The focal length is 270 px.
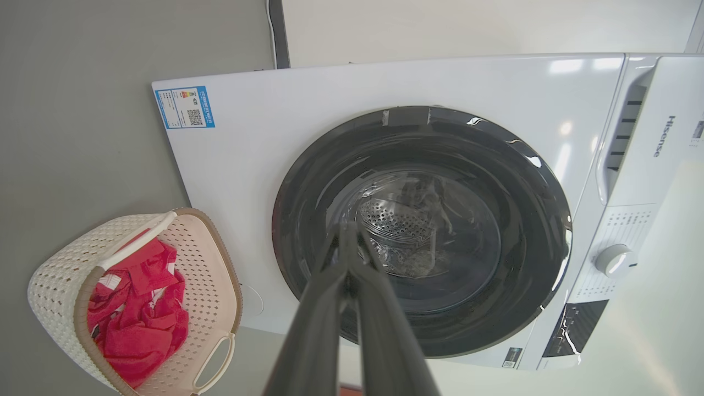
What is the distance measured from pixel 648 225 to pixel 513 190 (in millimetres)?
268

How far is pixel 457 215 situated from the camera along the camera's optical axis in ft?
1.62

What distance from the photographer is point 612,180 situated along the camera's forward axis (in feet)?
1.34

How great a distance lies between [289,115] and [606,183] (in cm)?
54.5

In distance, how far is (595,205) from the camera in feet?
1.44

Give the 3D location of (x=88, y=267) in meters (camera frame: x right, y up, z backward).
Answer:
(-0.304, -0.066, -0.297)

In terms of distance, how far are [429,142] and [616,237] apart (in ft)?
1.23

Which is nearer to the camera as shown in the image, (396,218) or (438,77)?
(438,77)

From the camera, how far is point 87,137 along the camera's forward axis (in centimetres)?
41.7

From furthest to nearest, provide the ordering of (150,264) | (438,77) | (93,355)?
(150,264) → (438,77) → (93,355)

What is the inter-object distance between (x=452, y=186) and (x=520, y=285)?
0.20m

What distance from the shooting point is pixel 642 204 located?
422 millimetres

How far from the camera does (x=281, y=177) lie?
534 millimetres

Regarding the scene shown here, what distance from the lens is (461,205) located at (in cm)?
47.8

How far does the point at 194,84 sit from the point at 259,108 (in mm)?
126

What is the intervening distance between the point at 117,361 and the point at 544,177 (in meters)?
0.72

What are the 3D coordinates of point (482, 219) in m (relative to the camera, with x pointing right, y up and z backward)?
(0.230, -0.016, -0.468)

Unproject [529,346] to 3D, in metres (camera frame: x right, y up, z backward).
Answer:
(0.360, -0.273, -0.525)

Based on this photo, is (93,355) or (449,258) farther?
(449,258)

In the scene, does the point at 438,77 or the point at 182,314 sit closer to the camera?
the point at 438,77

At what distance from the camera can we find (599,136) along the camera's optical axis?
384mm

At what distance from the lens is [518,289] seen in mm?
453

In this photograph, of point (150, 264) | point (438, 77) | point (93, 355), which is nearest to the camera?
point (93, 355)
